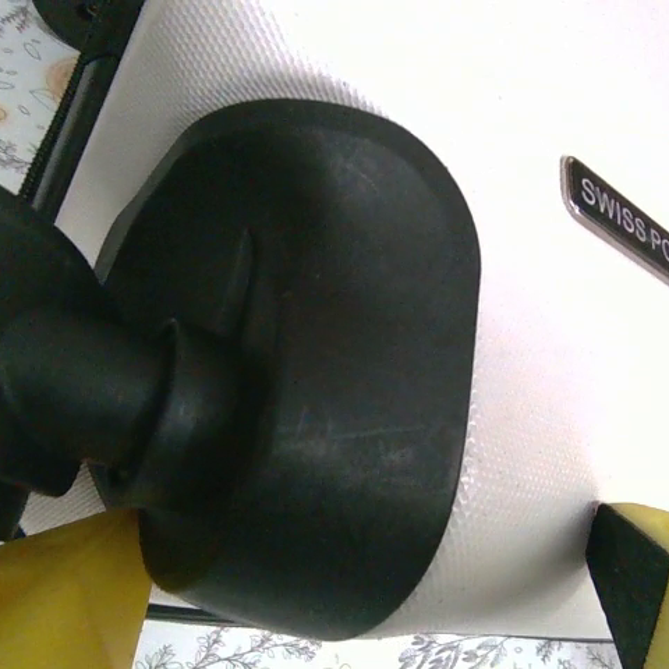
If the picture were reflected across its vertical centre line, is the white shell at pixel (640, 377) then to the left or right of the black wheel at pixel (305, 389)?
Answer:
left
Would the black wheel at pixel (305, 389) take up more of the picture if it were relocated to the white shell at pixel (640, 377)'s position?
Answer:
no
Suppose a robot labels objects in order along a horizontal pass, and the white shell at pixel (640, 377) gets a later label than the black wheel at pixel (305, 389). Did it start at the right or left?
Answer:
left
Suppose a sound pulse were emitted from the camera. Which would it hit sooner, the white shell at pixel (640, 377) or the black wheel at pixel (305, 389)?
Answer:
the black wheel
